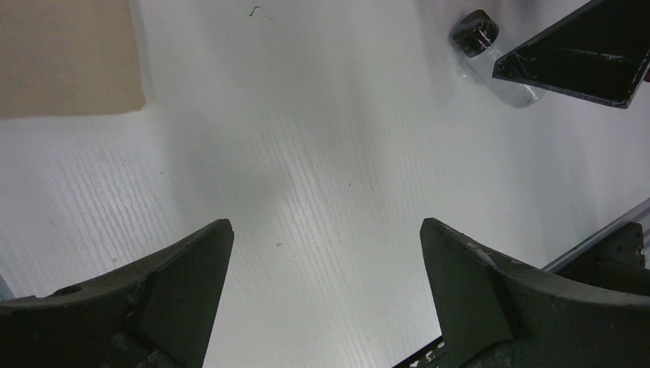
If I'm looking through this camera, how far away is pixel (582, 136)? About 35.9cm.
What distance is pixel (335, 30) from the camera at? About 23.7cm.
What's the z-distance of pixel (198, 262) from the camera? About 11.0cm.
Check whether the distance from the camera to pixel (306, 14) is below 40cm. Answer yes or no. Yes.
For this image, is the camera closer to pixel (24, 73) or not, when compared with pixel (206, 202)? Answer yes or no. Yes.
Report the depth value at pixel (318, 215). About 24.8cm.
